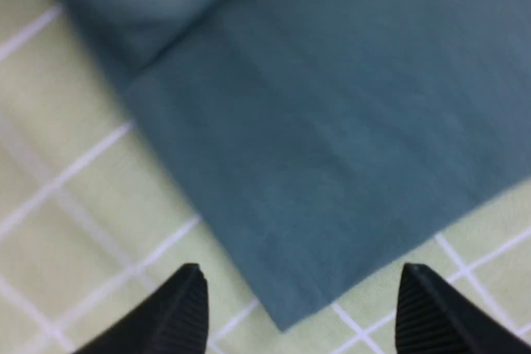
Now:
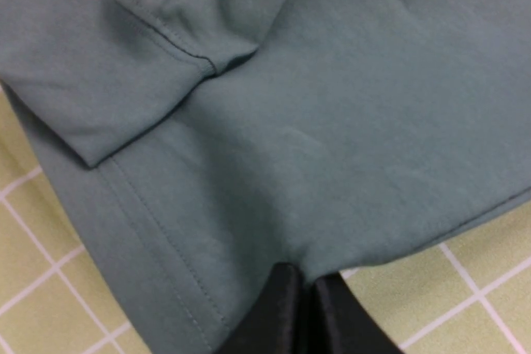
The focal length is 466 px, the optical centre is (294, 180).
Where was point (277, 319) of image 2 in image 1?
on the gripper
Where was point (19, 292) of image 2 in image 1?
[0, 227]
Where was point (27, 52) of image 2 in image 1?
out of view
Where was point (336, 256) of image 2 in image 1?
moved
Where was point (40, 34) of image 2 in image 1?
out of view
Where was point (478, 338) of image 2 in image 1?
out of view
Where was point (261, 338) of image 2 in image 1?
on the gripper
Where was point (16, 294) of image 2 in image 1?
out of view
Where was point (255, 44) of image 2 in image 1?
out of view
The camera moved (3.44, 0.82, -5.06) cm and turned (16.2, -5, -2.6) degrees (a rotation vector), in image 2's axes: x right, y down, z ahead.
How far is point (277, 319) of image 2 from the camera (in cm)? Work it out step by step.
Match in image 1: it moves with the camera, so can't triangulate
Estimated depth ≈ 8.7 cm
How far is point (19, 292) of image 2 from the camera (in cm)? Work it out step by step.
Match in image 1: (0, 227)
Lens distortion: small
Without the rotation = (0, 227) rotated by (-16.2, 5, 2.6) degrees = (32, 348)
Parallax in y = 348 − 292 = 56 px
Pixels from centre = 348 − 180 = 168 px
Depth = (focal length × move down − pixels from centre × move ahead) ÷ parallax = (466 × 0.82 − 168 × (-5.06)) ÷ 56 = (382.12 − (-850.08)) ÷ 56 = 1232.2 ÷ 56 = 22.0 cm
